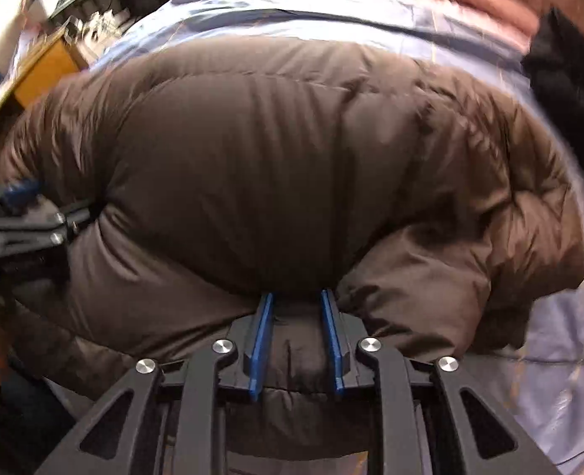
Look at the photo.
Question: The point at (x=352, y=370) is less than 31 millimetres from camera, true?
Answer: No

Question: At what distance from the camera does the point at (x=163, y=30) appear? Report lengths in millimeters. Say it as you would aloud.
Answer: Three hundred eight millimetres

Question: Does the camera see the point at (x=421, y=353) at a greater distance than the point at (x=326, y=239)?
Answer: No

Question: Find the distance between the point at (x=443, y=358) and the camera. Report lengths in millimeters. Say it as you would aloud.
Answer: Sixty-two millimetres

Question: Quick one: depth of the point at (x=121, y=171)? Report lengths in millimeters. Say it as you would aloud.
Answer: One hundred eight millimetres

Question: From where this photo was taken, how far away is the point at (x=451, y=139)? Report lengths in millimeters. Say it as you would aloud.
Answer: Eighty-nine millimetres

